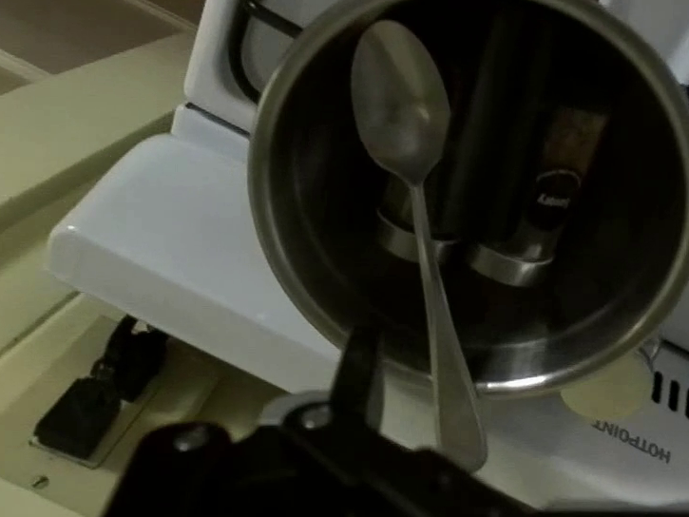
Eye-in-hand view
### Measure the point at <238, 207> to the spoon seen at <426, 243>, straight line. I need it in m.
My estimate is 0.124 m.

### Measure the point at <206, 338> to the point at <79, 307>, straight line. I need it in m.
My estimate is 0.124 m.

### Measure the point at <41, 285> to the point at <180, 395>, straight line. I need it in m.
My estimate is 0.117 m.

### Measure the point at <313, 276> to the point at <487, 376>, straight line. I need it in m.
My estimate is 0.089 m.

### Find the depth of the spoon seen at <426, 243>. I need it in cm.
Approximately 29.4 cm.

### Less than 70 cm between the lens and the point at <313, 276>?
yep

